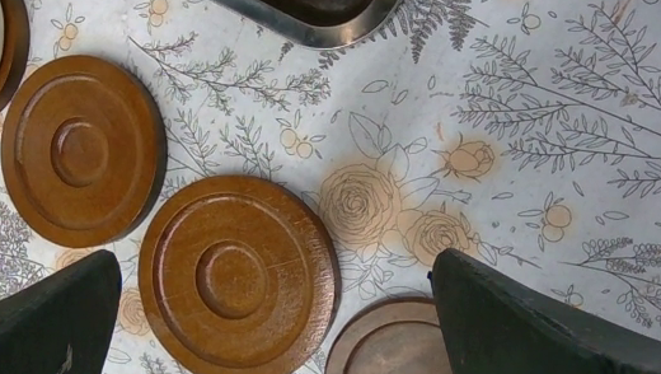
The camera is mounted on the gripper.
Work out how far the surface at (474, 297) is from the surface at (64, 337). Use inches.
3.4 inches
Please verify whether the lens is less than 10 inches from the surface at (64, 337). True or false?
True
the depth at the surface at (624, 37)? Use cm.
24.1 centimetres
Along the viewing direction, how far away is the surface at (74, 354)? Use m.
0.111 metres
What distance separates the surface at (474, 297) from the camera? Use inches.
4.8 inches
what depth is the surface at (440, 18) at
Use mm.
259 millimetres
